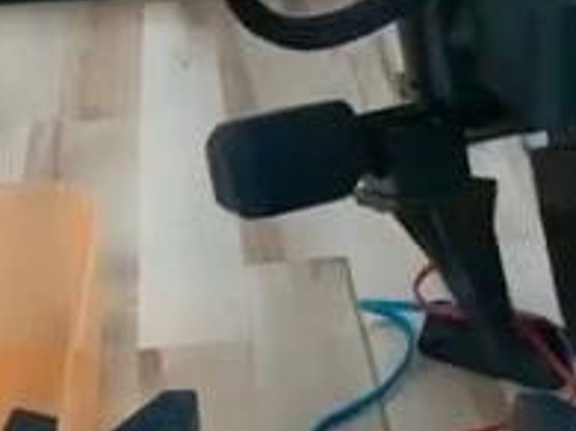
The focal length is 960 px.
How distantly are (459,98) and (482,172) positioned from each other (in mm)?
179

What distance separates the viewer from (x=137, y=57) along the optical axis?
1.800 feet

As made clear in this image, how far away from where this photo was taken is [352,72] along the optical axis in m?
0.53

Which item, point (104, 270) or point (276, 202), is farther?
point (104, 270)

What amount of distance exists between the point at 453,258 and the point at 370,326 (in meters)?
0.08

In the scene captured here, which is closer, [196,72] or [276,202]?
[276,202]

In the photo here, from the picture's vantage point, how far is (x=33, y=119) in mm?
498

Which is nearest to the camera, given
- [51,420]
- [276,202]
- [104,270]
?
[276,202]

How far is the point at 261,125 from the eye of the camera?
27.2 centimetres

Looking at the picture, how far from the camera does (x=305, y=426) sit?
33.2 cm

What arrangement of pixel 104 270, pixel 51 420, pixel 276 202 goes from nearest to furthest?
pixel 276 202, pixel 51 420, pixel 104 270

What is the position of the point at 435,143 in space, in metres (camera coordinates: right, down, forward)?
(0.043, -0.021, 0.285)

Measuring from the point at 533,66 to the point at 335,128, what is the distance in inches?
2.39

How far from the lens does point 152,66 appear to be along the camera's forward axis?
1.777 feet

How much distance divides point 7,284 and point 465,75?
0.618 ft

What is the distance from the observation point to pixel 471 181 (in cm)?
28.7

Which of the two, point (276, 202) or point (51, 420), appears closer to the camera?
point (276, 202)

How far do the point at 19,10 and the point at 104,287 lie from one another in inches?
10.91

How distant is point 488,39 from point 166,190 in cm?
21.9

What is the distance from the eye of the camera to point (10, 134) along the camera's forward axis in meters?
0.49

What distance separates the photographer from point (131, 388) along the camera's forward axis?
34.7 centimetres

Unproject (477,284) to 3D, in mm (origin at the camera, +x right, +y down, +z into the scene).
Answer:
(59, 22, 301)

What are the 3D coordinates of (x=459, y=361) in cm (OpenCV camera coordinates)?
(6.3, 5.4, 34.9)
